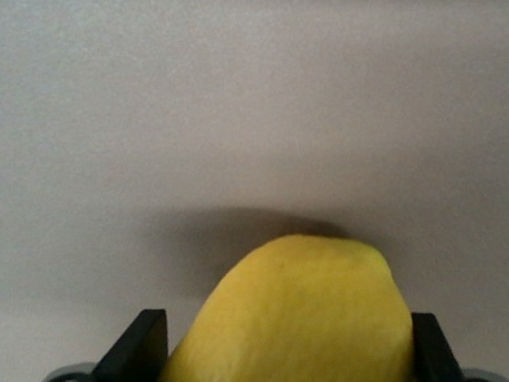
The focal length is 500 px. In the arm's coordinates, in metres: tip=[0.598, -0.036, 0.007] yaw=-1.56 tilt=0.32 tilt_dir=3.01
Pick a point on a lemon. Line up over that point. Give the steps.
Lemon: pixel (288, 356)
Where the gripper would land: (290, 321)
Gap right in the picture: about 0.005 m
Gap up in the picture: about 0.035 m, ignoring height (the point only appears below the landing spot because of the viewpoint)
Picture right, in the arm's axes = (cos(yaw), sin(yaw)) = (cos(-1.56), sin(-1.56)) = (0.011, -1.000)
Picture up, in the arm's axes = (-sin(yaw), cos(yaw)) = (1.000, 0.011)
Move = gap right * picture right + gap up * picture up = 0.005 * (0.011, -1.000) + 0.035 * (1.000, 0.011) = (0.035, -0.005) m
New position = tip + move = (0.598, -0.036) + (0.035, -0.005) = (0.633, -0.041) m
Distance to move = sqrt(0.035^2 + (-0.005)^2) = 0.035 m
Lined up before the move (within 0.02 m)? 0.035 >= 0.02, so no
